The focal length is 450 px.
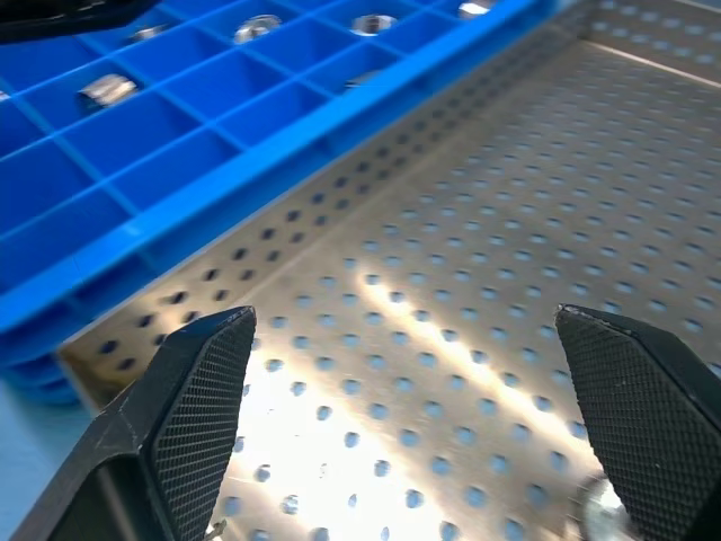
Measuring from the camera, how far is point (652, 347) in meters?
0.07

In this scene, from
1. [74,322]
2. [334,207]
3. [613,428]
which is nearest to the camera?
[613,428]

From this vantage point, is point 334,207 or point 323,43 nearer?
point 334,207

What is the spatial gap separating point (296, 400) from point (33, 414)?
0.11 meters

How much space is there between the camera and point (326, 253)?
23.8cm

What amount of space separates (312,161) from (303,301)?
0.220 ft

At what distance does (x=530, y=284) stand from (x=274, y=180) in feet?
0.44

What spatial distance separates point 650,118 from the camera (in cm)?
30.6

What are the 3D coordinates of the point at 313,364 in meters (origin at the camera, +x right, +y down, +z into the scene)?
(-0.019, 0.042, 0.201)

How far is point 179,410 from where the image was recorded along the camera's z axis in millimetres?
64

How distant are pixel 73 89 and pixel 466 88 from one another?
0.24 metres

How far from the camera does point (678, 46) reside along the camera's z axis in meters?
0.33

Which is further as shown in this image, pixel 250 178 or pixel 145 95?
pixel 145 95

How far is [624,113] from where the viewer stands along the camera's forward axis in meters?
0.31

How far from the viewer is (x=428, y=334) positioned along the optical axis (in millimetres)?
209

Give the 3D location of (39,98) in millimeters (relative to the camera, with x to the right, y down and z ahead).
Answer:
(-186, -102, 260)

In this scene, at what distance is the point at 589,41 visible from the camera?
364 mm

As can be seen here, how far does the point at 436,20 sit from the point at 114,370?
30.2 centimetres

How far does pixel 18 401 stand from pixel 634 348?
0.23 metres

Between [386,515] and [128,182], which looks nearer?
[386,515]

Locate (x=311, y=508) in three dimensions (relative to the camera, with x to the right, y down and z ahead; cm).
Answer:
(-1.7, 8.9, 16.7)

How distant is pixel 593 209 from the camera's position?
254 millimetres

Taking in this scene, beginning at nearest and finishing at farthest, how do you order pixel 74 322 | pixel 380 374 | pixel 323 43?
pixel 74 322 < pixel 380 374 < pixel 323 43
